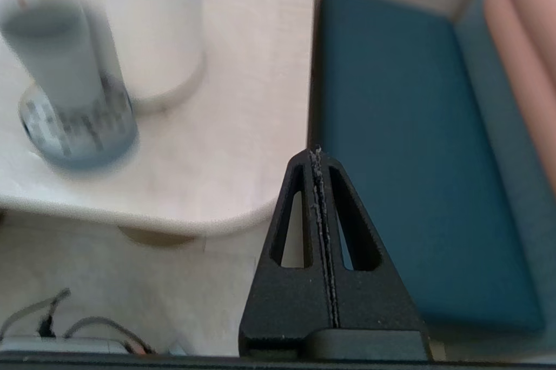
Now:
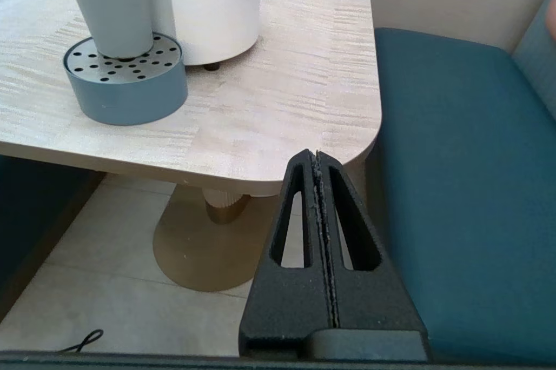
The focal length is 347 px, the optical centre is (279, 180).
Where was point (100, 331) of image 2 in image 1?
[68, 291]
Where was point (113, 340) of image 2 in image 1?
[79, 293]
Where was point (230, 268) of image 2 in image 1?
hidden
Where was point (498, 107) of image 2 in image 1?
[430, 87]
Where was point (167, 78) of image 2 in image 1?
[119, 130]
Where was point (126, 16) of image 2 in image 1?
[76, 76]
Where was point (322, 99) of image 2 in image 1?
[256, 138]
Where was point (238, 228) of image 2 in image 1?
hidden
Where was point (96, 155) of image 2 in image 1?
[62, 205]
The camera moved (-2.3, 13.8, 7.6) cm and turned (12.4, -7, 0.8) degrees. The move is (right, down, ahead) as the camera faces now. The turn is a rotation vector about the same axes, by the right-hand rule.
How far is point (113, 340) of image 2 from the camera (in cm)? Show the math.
Match in image 1: (79, 293)
Lens distortion: small
With the camera's turn undone = (79, 293) rotated by (-12.4, 7, -0.8) degrees = (118, 376)
Shift in y = 376 - 340 = 36 px
Pixels from centre = 376 - 180 = 196 px
Depth = (focal length × move down - pixels from centre × move ahead) / shift = (347 × 13.8 - 196 × 7.6) / 36 = (4788.6 - 1489.6) / 36 = 3299 / 36 = 91.6 cm
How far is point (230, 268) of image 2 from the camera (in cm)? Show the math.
Match in image 1: hidden, so can't triangulate
Depth ≈ 102.6 cm
